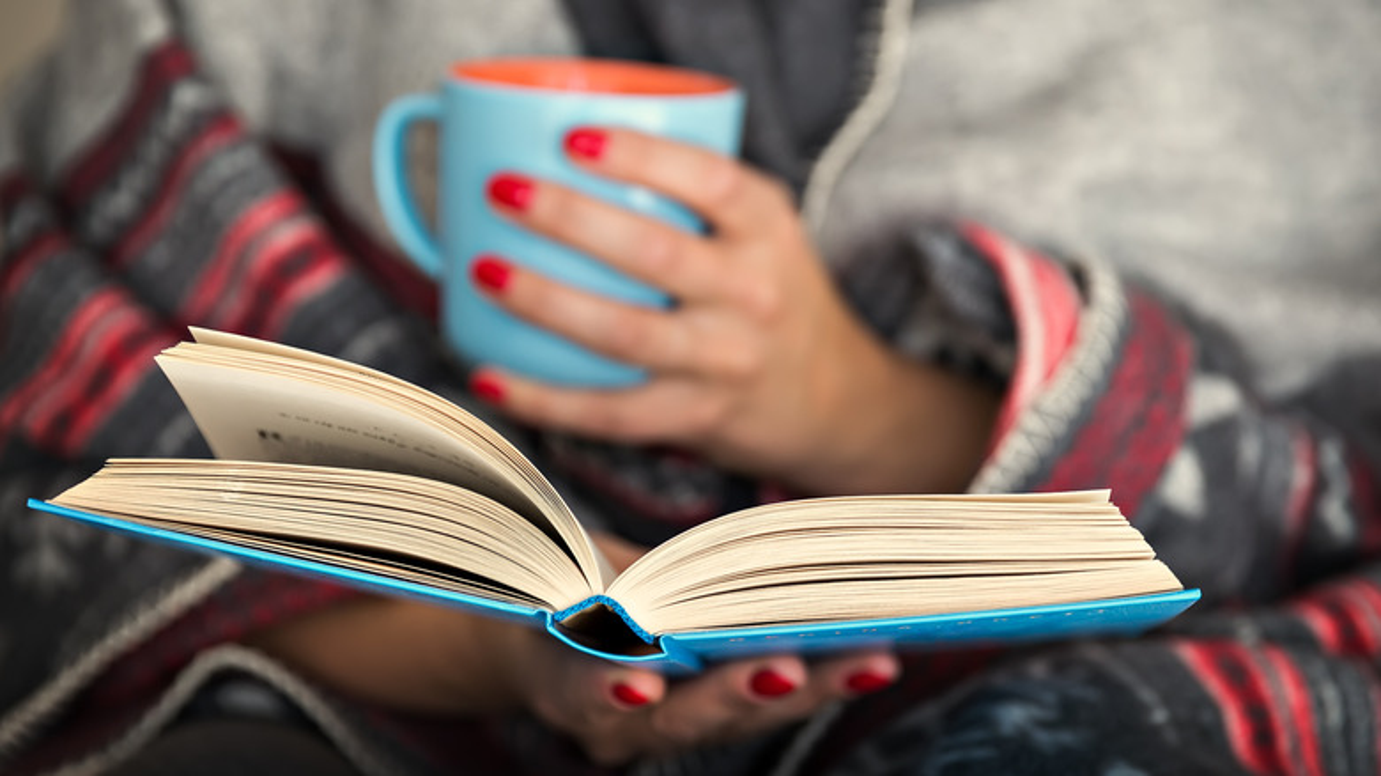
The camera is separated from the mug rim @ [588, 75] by 23.6 in.
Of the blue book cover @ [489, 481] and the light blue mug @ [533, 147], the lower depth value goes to the blue book cover.
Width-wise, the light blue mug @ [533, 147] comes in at 3.8 in.
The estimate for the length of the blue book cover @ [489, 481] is 9.6 in.
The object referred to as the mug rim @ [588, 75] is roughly 3.6 in long.
